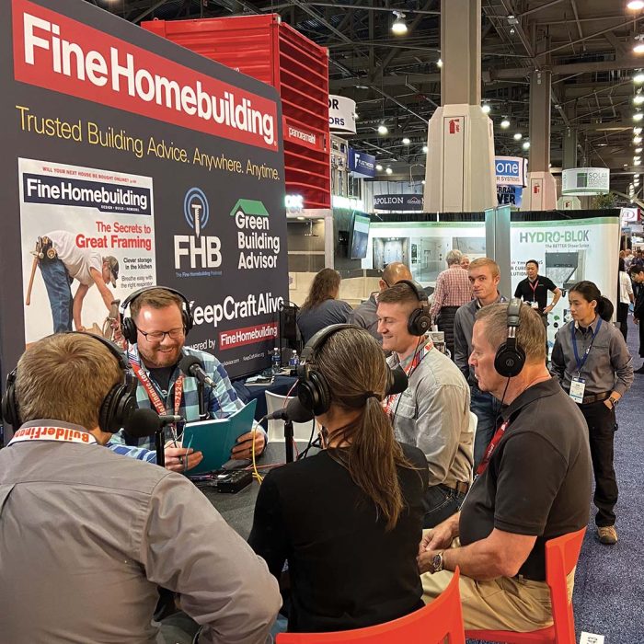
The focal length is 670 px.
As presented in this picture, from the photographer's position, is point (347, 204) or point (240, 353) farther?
point (347, 204)

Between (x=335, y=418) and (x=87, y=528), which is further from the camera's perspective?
(x=335, y=418)

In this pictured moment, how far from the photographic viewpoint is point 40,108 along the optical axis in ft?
8.43

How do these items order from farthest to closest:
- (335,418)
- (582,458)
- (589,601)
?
(589,601), (582,458), (335,418)

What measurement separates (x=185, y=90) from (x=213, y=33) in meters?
1.45

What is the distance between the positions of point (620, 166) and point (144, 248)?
110 feet

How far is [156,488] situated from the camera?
118 centimetres

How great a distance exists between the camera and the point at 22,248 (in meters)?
2.48

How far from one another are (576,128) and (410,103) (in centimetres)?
661

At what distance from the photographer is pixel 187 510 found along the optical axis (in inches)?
46.8

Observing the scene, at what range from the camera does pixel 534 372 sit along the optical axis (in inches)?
78.6

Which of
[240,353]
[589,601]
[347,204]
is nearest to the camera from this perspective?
[589,601]

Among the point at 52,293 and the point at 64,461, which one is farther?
the point at 52,293

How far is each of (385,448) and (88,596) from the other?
672mm

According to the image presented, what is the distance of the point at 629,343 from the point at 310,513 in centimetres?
1192

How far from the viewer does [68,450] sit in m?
1.22

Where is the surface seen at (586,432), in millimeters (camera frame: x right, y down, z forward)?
(765, 321, 1927)

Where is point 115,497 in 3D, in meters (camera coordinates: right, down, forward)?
(-0.36, 0.30, 1.16)

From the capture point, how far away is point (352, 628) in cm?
142

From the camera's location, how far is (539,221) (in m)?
8.45

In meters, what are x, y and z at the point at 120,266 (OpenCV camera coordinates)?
(-0.91, -0.25, 3.00)

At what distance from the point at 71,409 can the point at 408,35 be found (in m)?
13.9

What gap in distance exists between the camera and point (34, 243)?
8.32 ft
